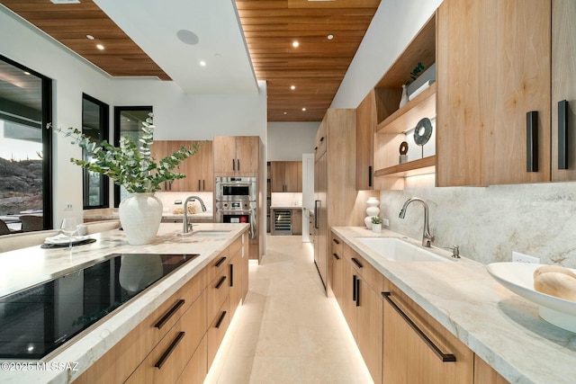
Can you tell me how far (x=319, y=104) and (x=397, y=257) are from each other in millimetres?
4595

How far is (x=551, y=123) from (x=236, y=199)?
12.5 ft

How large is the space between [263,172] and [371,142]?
263 cm

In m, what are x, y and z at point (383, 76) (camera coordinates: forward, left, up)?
(1.93, -0.82, 0.99)

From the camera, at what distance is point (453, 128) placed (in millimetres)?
1101

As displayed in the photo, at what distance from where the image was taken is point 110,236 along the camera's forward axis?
187cm

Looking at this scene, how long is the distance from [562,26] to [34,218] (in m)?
5.22

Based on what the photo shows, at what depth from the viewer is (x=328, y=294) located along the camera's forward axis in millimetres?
2783

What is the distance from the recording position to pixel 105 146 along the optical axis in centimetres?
147

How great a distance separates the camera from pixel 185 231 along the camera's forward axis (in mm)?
2018

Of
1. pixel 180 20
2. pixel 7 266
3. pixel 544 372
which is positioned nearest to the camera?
pixel 544 372

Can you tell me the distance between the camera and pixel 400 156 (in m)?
2.04

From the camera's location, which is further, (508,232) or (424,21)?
(424,21)

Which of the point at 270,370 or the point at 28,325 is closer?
the point at 28,325

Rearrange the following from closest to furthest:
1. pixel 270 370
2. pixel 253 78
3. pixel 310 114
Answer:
pixel 270 370 → pixel 253 78 → pixel 310 114

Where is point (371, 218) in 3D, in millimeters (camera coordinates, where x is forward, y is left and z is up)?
(2418, -894, -290)

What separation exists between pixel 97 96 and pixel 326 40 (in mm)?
4339

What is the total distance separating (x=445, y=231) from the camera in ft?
5.22

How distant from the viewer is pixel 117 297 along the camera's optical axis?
0.81m

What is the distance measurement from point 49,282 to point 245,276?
190 centimetres

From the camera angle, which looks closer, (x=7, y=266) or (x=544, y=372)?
(x=544, y=372)

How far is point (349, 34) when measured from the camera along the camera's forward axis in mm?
3182

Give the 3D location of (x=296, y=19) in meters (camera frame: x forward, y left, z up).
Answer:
(2.92, -0.11, 2.24)
